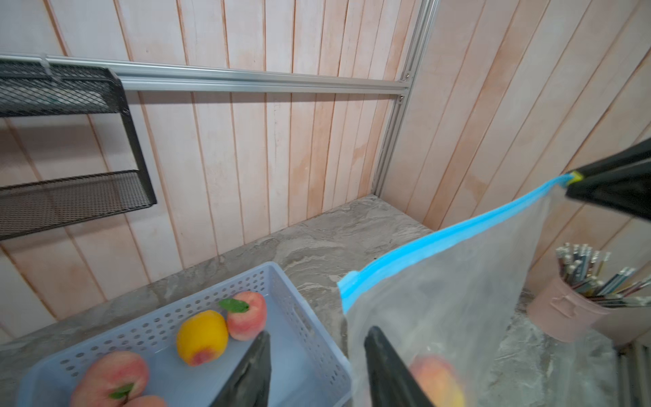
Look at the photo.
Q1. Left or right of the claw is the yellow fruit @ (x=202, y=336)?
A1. Left

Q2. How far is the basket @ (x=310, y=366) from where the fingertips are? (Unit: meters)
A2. Approx. 0.356 m

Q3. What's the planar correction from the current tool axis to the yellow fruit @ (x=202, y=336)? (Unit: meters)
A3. Left: 0.179 m, down: 0.232 m

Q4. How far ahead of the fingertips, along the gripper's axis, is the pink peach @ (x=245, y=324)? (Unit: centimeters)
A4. Approx. 19.2 cm

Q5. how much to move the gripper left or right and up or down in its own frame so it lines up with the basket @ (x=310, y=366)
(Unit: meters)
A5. Left: 0.015 m, down: 0.313 m

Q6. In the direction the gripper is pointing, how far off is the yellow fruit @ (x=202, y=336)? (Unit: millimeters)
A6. Approx. 165 mm

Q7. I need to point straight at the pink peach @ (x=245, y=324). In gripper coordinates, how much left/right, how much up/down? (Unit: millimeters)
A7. Left: 122 mm, down: 241 mm

